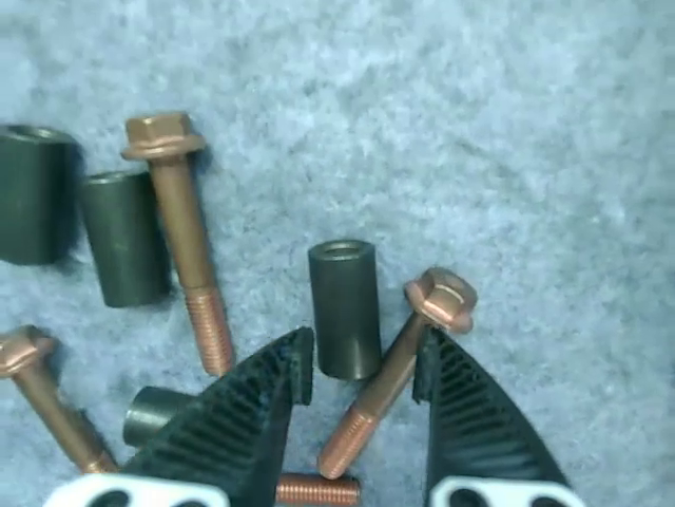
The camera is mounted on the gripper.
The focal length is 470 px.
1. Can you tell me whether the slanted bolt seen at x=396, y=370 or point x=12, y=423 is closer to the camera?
the slanted bolt seen at x=396, y=370
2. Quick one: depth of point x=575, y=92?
~11.6 centimetres
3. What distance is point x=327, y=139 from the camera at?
~12.5 centimetres
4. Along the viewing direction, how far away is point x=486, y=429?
~9.0 centimetres
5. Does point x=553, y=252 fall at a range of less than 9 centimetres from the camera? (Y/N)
N
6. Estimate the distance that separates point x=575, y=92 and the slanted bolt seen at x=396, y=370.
~8.4 centimetres
